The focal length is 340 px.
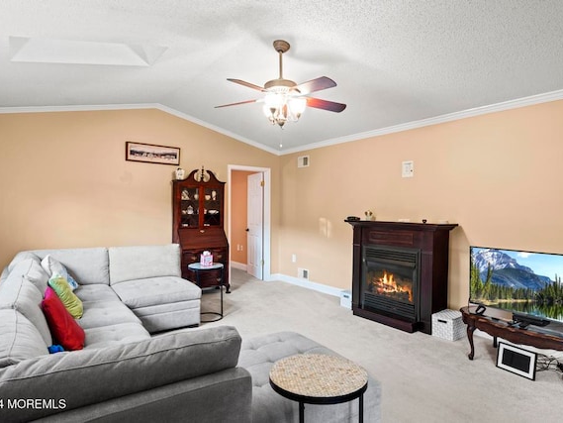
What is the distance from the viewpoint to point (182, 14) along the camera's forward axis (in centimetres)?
252

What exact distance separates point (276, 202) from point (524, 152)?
409cm

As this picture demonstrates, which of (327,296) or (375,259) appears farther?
(327,296)

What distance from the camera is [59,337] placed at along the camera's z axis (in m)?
2.28

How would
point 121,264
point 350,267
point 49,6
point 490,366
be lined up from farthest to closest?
point 350,267, point 121,264, point 490,366, point 49,6

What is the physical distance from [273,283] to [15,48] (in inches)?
190

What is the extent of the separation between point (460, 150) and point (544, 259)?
1.48 meters

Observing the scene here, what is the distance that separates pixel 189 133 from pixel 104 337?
3.75 m

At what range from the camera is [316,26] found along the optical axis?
2627 millimetres

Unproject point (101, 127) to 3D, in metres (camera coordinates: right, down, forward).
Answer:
(-2.53, -1.18, 4.83)

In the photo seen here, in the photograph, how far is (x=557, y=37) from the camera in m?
2.42

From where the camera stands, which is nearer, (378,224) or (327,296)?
(378,224)

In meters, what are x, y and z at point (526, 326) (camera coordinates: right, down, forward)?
(2.09, 0.98, 2.92)

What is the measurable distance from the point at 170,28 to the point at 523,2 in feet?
8.03

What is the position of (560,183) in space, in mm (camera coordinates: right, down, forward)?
(2610, -259, 3209)

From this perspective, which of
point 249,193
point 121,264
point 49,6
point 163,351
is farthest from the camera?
point 249,193

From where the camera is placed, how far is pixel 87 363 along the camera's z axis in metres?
1.23

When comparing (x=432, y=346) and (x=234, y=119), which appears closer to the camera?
(x=432, y=346)

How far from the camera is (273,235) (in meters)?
6.60

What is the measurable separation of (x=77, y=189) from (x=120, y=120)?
1.15 meters

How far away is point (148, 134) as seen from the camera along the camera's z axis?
205 inches

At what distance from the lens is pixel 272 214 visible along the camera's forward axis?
21.5 ft

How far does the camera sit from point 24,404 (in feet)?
3.61
